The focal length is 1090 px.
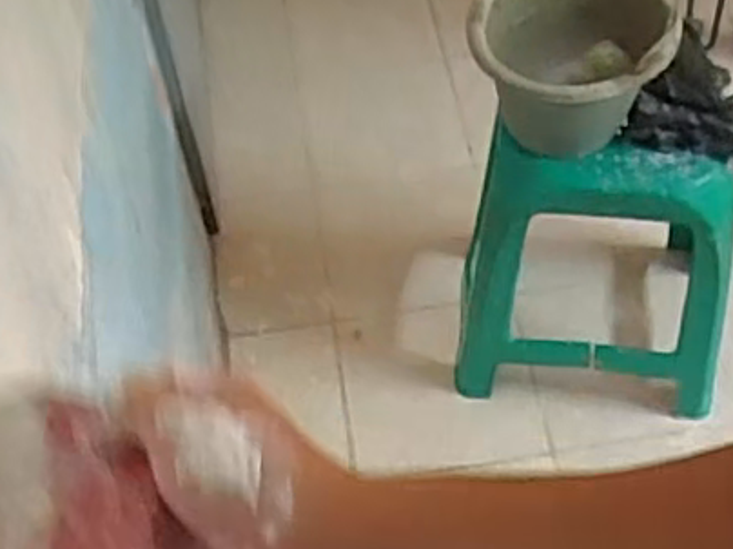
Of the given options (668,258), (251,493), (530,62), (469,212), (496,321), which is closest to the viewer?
(251,493)

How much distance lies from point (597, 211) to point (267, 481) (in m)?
1.085

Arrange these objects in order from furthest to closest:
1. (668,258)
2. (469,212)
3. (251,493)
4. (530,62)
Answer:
(469,212), (668,258), (530,62), (251,493)

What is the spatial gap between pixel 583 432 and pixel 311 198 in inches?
25.38

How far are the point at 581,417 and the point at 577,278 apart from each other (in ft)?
0.939

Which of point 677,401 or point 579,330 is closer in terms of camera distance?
point 677,401

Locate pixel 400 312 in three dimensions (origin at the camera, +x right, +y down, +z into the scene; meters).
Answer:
(0.058, 0.066, 1.885)

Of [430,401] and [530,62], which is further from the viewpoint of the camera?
[430,401]

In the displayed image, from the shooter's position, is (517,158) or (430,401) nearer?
(517,158)

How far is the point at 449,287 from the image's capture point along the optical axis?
1886mm

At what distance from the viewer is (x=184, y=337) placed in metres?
1.367

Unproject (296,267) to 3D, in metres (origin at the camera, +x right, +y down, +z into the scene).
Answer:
(-0.116, -0.012, 1.828)

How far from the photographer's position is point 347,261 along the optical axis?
186.3cm

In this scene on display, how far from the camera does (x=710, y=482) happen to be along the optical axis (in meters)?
0.422

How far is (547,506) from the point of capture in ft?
1.349

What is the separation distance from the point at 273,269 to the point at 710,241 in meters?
0.731

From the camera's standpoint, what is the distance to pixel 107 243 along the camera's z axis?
117.4 centimetres

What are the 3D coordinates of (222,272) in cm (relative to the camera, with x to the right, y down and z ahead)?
(-23.7, -0.3, 180.8)

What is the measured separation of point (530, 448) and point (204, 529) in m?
1.304

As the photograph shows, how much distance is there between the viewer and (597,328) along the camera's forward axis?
6.219 feet

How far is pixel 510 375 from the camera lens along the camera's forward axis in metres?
1.690

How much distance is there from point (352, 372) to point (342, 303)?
236 millimetres

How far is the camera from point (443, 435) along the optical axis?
5.311 ft
